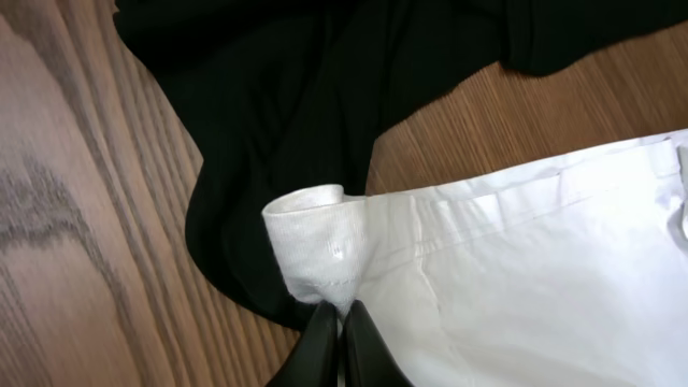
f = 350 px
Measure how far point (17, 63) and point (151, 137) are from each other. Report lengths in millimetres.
81
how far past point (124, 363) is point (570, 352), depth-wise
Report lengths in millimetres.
43
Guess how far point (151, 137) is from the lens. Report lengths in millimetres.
202
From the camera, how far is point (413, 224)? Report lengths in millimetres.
223
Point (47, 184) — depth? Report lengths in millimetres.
191
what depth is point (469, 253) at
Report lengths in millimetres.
225
